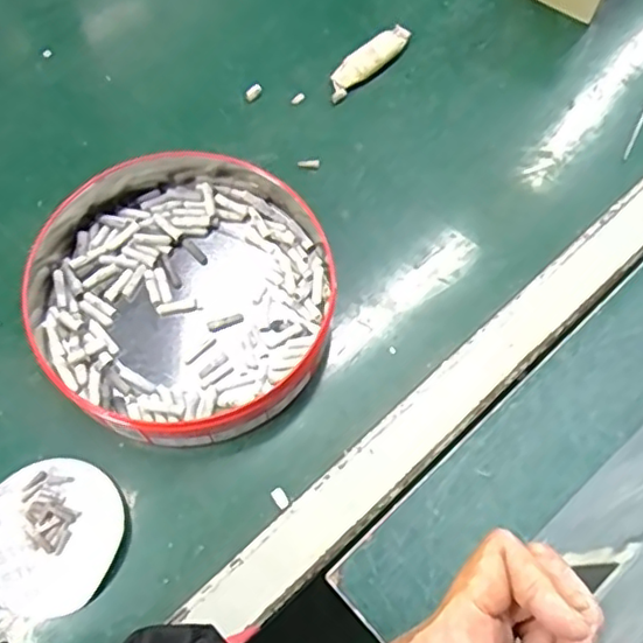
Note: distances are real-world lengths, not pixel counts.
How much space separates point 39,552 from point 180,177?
35.2 centimetres

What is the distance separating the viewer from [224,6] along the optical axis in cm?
75.1

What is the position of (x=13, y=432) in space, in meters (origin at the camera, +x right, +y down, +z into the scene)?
(-0.263, 0.095, 0.596)

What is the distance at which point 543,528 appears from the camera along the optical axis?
55.0cm

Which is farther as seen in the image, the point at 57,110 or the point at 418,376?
the point at 57,110

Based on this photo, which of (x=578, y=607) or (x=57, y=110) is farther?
(x=57, y=110)

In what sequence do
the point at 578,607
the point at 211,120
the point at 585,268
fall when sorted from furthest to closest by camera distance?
the point at 211,120 → the point at 585,268 → the point at 578,607

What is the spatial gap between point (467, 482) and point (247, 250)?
282mm

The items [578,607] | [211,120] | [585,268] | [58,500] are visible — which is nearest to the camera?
[578,607]

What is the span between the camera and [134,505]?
56.5 centimetres

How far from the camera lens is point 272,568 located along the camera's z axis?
53.9 centimetres

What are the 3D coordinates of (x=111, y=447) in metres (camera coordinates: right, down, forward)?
(-0.176, 0.106, 0.585)

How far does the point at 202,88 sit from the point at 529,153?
334 mm

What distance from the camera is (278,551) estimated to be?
545 mm

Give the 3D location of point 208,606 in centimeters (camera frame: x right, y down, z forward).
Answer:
(-8.6, 21.7, 53.2)

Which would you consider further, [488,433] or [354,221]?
[354,221]

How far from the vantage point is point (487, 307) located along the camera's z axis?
2.028 ft

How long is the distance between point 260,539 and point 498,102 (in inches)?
19.04

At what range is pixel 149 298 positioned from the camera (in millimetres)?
631

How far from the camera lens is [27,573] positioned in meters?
0.55

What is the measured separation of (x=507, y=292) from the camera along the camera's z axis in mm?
624

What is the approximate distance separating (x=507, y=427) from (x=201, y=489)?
0.852ft

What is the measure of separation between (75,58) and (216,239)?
27.7cm
